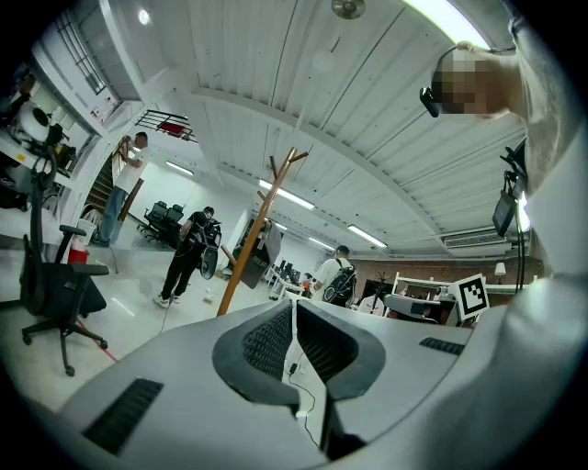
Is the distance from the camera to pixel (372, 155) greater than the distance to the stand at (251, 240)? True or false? True
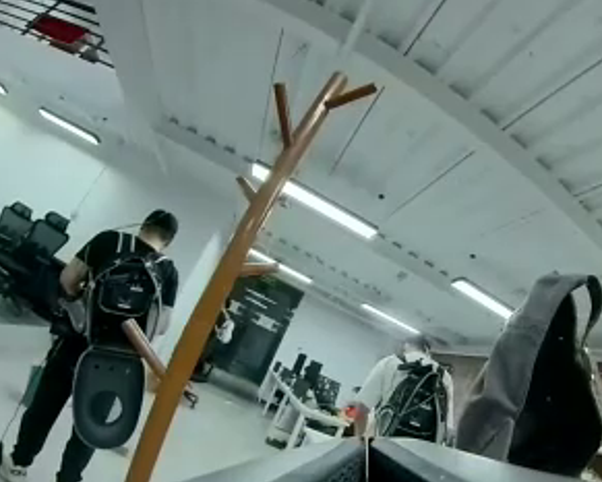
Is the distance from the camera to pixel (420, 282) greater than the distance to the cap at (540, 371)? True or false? True
